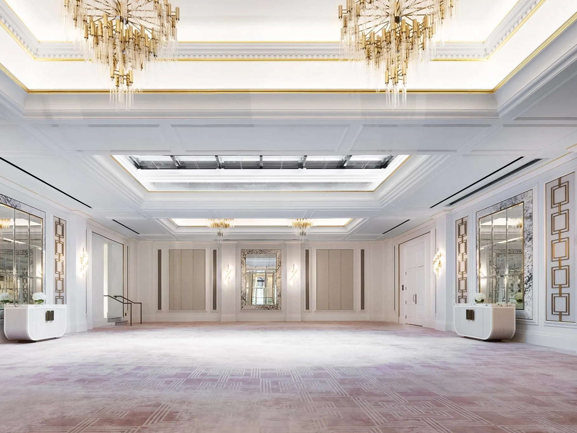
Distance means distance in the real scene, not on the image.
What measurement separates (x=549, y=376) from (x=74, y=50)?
674 cm

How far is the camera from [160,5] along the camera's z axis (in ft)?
15.9

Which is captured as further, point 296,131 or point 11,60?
point 296,131

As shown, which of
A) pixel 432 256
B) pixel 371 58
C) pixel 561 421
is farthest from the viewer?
pixel 432 256

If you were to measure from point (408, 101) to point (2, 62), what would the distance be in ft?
16.0

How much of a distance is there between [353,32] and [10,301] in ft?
27.9

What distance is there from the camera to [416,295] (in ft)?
56.4

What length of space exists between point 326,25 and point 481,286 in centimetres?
790

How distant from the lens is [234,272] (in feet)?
66.3

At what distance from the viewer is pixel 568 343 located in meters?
8.70

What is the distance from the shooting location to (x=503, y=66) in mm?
6542

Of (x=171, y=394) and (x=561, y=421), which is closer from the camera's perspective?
(x=561, y=421)

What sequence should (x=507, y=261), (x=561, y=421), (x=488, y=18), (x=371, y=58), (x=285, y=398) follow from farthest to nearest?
1. (x=507, y=261)
2. (x=488, y=18)
3. (x=371, y=58)
4. (x=285, y=398)
5. (x=561, y=421)

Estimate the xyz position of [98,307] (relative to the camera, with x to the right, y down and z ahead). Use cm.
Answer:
(-587, 280, 1564)

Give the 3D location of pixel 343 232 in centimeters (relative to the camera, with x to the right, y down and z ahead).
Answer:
(189, 58, 1833)

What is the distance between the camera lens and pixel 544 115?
22.7ft

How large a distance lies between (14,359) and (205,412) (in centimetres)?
463

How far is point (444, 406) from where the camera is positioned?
419 cm

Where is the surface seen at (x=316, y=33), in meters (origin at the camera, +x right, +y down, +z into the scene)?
(0.33, -2.23, 6.46)

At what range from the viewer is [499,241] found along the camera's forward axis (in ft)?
36.8

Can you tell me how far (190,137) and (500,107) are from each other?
13.6ft

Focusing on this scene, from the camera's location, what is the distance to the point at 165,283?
19996 millimetres
